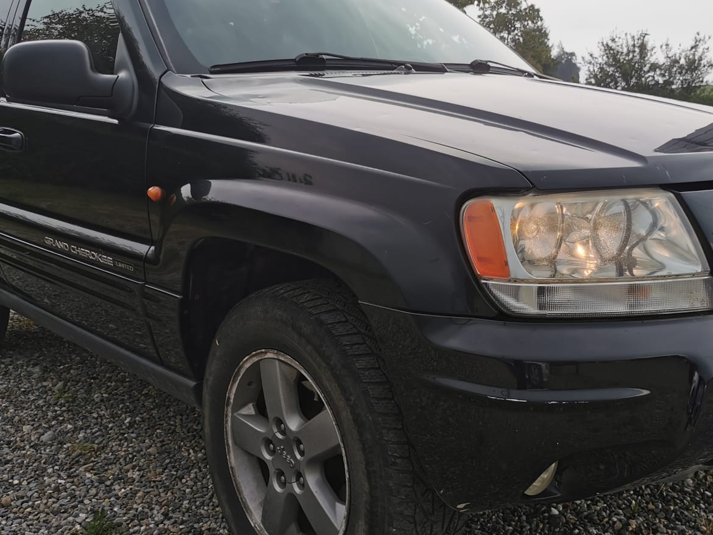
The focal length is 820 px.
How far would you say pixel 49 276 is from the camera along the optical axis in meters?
3.14

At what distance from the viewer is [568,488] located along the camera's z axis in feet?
5.68

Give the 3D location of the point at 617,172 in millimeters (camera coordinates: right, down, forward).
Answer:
(542, -197, 1698)

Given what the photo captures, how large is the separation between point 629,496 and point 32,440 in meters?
2.36

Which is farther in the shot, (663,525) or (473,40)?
(473,40)

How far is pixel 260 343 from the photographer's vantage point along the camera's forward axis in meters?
2.11

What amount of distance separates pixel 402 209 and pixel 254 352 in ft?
2.11

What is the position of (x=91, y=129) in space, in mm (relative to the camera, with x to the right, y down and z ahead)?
(-843, -437, 2690)

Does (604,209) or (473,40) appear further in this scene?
(473,40)

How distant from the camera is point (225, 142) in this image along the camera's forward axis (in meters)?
2.19

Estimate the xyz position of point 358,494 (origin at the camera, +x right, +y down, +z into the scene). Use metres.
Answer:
(0.01, 0.53, 1.90)

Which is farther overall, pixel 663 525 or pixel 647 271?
pixel 663 525

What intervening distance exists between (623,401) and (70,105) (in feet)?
6.77

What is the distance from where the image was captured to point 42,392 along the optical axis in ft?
12.9

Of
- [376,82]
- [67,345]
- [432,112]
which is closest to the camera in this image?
[432,112]

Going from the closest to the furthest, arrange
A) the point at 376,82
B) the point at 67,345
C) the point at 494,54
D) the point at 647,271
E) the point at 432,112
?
the point at 647,271 < the point at 432,112 < the point at 376,82 < the point at 494,54 < the point at 67,345

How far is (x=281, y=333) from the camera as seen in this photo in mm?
2023

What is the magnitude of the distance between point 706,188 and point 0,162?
2.66 m

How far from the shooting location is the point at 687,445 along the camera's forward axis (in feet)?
5.41

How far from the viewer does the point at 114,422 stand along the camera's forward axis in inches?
140

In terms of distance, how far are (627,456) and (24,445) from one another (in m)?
2.57

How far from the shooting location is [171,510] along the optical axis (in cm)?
279

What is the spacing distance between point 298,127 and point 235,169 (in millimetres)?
217
